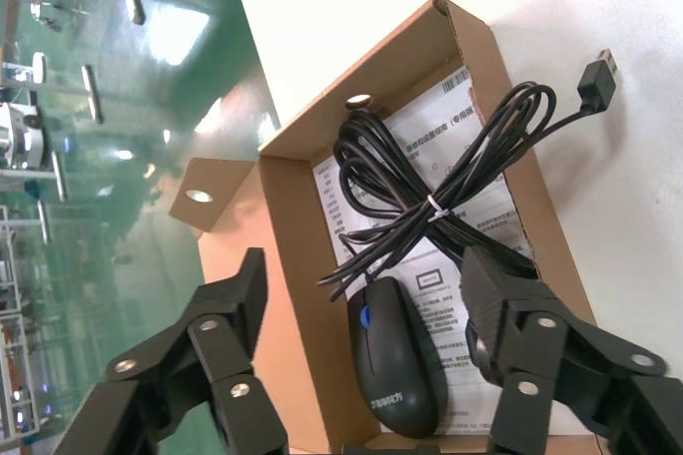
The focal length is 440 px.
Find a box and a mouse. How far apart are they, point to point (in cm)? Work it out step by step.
Box: pixel (261, 214), depth ~ 35.2 cm
Mouse: pixel (399, 371), depth ~ 27.7 cm
Difference in the image plane ~ 14.7 cm
Depth difference = 35.2 - 27.7 = 7.5 cm
Straight-line distance = sqrt(difference in the image plane**2 + depth difference**2) = sqrt(14.7**2 + 7.5**2) = 16.5 cm
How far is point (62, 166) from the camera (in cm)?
383.8
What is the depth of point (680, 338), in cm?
20.3
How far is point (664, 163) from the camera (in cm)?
20.1
